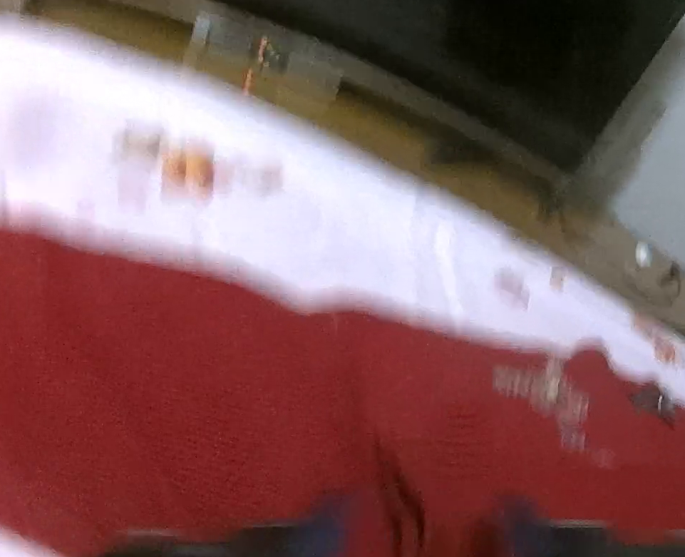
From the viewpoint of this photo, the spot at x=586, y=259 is 74.2 centimeters away.
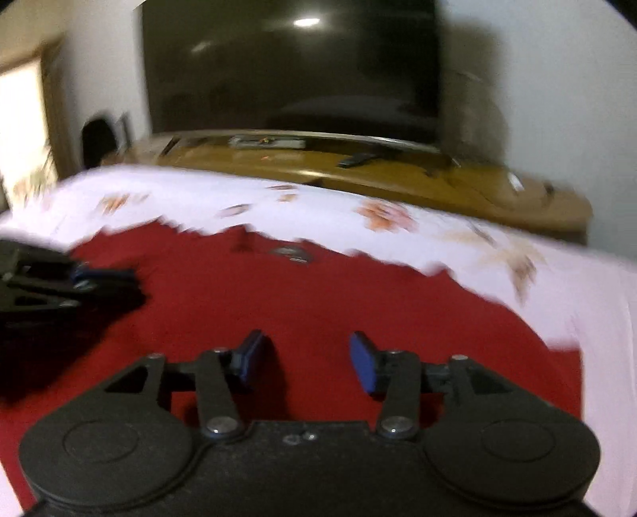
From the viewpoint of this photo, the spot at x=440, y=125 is 59.9 centimeters away.
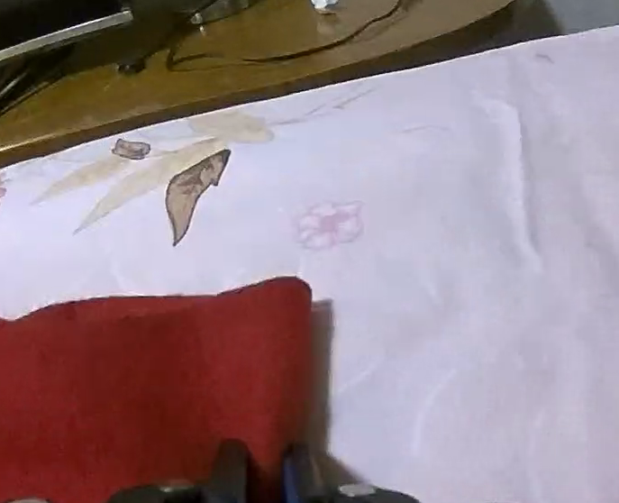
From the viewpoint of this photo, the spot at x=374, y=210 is 24.3 centimeters away.
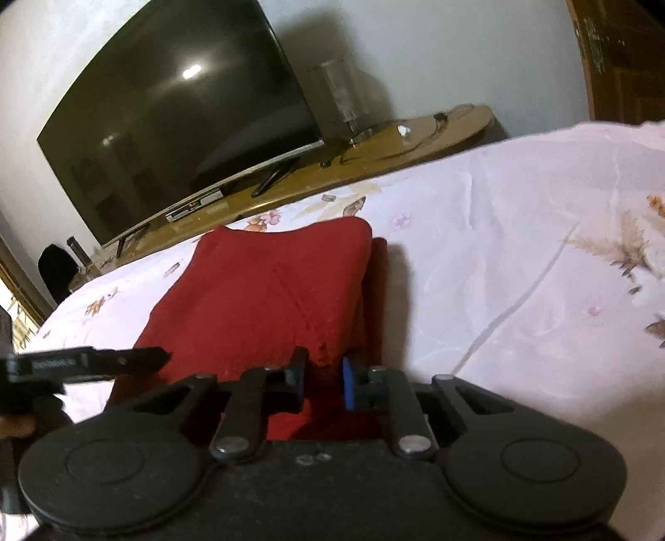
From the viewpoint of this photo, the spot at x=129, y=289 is 47.1 centimeters away.
